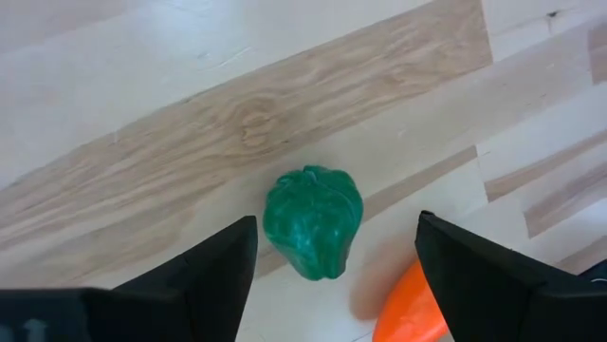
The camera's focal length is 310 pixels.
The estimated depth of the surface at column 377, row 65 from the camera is 17.1 cm.
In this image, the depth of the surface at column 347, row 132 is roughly 17.5 cm.
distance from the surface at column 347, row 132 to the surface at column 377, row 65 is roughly 4.1 cm
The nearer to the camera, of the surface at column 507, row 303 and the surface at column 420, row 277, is the surface at column 507, row 303.
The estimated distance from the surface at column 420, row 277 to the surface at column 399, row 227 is 3.2 cm.
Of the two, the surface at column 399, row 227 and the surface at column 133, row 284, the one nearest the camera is the surface at column 133, row 284.
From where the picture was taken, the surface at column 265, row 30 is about 15.4 cm away.
